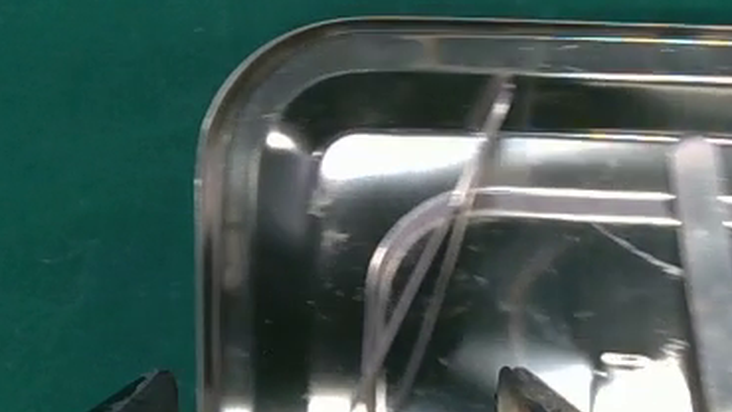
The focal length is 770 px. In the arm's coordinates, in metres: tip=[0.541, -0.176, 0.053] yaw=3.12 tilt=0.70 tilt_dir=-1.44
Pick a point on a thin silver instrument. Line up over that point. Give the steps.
Thin silver instrument: pixel (406, 302)
Going straight down, the gripper lands at: (359, 339)
Error right in the image ≈ 0.011 m
Error up in the image ≈ 0.009 m
Image right, in the arm's axes = (cos(yaw), sin(yaw)) = (cos(3.12), sin(3.12)) = (-1.000, 0.022)
Image up, in the arm's axes = (-sin(yaw), cos(yaw)) = (-0.022, -1.000)
Move = error right × image right + error up × image up = 0.011 × (-1.000, 0.022) + 0.009 × (-0.022, -1.000) = (-0.011, -0.009) m
Goal = tip + move = (0.541, -0.176) + (-0.011, -0.009) = (0.530, -0.185) m
Length of the move = √((-0.011)² + (-0.009)²) = 0.014 m
Lined up before moving (within 0.02 m)? 0.014 < 0.02, so yes
